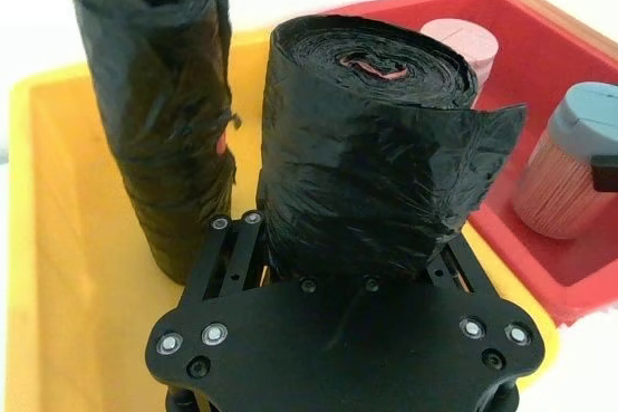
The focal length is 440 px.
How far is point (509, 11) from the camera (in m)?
0.360
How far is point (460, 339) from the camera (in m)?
0.100
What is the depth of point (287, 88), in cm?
9.6
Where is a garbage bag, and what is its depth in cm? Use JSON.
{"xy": [152, 16], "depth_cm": 13.5}
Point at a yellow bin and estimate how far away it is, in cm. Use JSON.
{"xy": [89, 291], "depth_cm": 23.1}
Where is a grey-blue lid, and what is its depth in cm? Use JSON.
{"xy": [600, 118], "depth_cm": 21.9}
